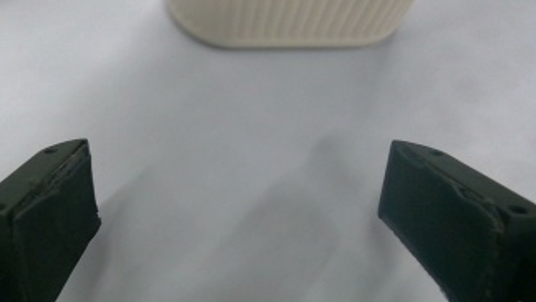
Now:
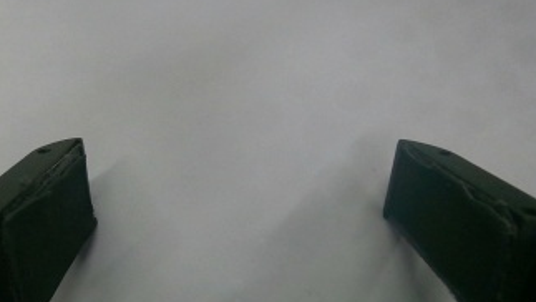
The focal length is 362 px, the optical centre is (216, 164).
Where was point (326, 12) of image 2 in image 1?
[287, 55]
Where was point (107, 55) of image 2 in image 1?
[78, 103]
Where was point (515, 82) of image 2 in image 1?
[457, 120]
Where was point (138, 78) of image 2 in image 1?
[109, 126]
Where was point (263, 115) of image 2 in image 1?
[228, 159]
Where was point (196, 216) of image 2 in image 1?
[167, 262]
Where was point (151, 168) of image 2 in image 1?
[124, 216]
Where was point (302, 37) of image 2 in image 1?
[265, 80]
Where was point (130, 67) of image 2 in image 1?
[101, 114]
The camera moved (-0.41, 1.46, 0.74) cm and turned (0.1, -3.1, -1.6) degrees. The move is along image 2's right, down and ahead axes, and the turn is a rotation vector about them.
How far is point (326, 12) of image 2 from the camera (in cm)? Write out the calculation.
Match in image 1: (287, 55)
Lens distortion: small
Without the rotation = (287, 55) rotated by (-0.1, 3.1, 1.6) degrees = (311, 57)
Shift in y = 57 - 12 = 45 px
Pixels from centre = 57 - 164 = -107 px
Depth = (focal length * move down - pixels from centre * move ahead) / shift = (362 * 1.46 - (-107) * 0.74) / 45 = (528.52 - (-79.18)) / 45 = 607.7 / 45 = 13.5 cm
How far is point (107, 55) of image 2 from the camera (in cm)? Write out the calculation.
Match in image 1: (78, 103)
Lens distortion: small
Without the rotation = (78, 103) rotated by (-0.1, 3.1, 1.6) degrees = (102, 101)
Shift in y = 101 - 55 = 46 px
Pixels from centre = 101 - 164 = -63 px
Depth = (focal length * move down - pixels from centre * move ahead) / shift = (362 * 1.46 - (-63) * 0.74) / 46 = (528.52 - (-46.62)) / 46 = 575.14 / 46 = 12.5 cm
